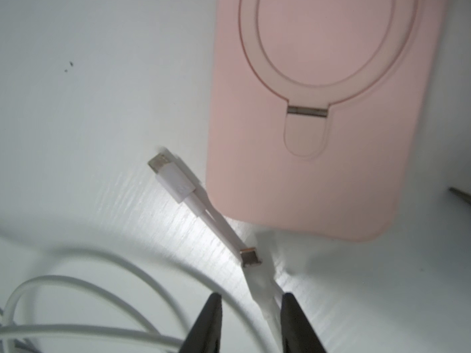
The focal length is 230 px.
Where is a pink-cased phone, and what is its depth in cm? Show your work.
Position in the image: (325, 52)
Endpoints: (211, 97), (419, 111)
Size in pixels = √((419 - 211)² + (111 - 97)²) = 208 px
Real size ≈ 7.6 cm
Depth = focal length × real size / size in pixels = 230 × 7.6 / 208 = 8.4 cm
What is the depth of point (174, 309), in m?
0.127
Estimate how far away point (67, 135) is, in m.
0.117
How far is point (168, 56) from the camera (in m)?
0.099
